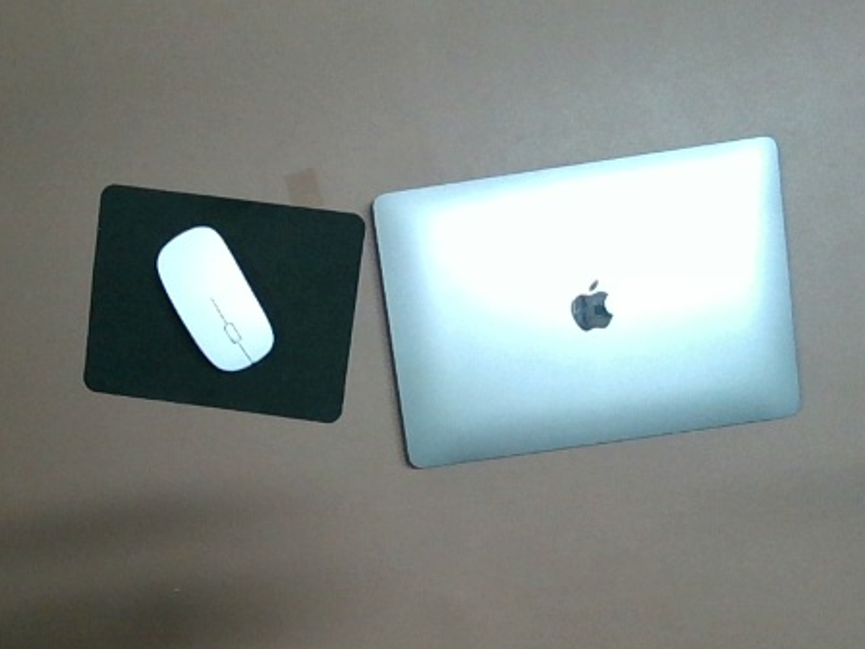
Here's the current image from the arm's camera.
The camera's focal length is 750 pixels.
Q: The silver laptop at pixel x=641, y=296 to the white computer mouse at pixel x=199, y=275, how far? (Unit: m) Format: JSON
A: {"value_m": 0.332}
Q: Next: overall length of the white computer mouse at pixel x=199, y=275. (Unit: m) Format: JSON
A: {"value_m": 0.111}
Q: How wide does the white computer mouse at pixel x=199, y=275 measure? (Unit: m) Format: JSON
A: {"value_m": 0.055}
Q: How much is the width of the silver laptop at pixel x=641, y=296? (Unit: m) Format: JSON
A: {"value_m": 0.208}
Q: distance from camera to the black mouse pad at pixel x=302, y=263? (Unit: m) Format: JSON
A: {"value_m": 0.574}
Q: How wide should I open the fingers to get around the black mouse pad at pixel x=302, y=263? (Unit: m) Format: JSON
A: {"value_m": 0.205}
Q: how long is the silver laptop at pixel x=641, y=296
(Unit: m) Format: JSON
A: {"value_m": 0.301}
